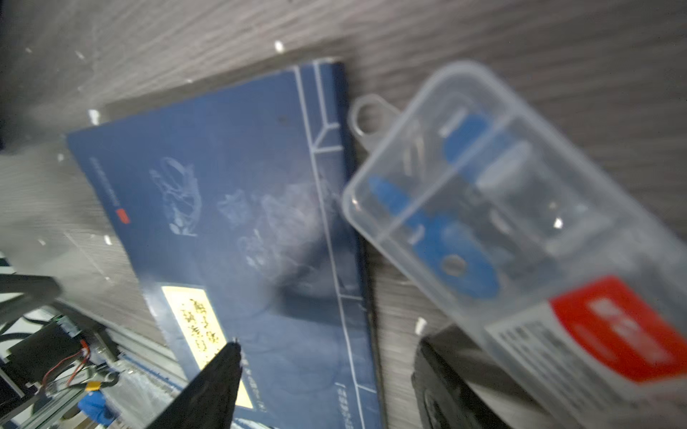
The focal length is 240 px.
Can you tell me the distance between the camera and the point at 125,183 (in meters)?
0.111

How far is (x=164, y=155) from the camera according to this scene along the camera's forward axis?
0.307ft

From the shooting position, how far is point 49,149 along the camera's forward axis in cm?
16.5

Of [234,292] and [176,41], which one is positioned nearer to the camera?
[176,41]

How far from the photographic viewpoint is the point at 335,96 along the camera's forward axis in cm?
6.2

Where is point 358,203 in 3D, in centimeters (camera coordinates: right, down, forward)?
(0.9, -0.3, 7.1)

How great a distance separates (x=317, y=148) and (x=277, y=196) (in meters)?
0.022

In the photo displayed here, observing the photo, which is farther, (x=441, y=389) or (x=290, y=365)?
(x=290, y=365)

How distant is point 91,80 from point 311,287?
5.25 inches

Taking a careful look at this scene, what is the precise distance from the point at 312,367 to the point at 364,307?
0.162 ft

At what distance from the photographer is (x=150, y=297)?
5.91 inches

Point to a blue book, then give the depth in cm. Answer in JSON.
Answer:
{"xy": [242, 222], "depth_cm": 9.2}

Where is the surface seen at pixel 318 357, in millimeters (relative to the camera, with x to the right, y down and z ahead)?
(-5, 60, 109)

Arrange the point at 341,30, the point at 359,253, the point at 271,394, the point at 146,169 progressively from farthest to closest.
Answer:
the point at 271,394
the point at 146,169
the point at 359,253
the point at 341,30

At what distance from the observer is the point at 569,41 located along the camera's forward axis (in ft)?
0.147

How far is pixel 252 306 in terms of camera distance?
0.112 m

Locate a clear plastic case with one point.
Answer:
(502,222)

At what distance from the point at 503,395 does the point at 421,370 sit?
0.028m

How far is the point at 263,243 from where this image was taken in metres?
0.092
